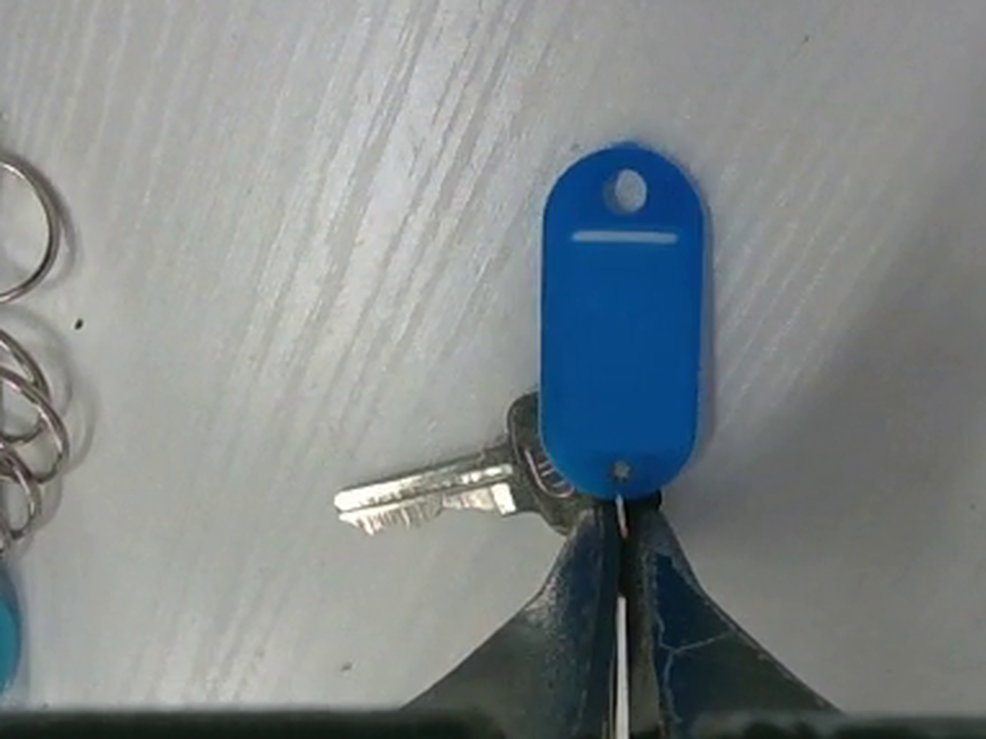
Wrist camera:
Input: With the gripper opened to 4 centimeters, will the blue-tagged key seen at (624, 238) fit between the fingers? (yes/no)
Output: yes
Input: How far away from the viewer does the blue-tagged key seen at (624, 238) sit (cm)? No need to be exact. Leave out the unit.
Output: 14
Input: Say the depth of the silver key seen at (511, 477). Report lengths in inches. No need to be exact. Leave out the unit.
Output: 6
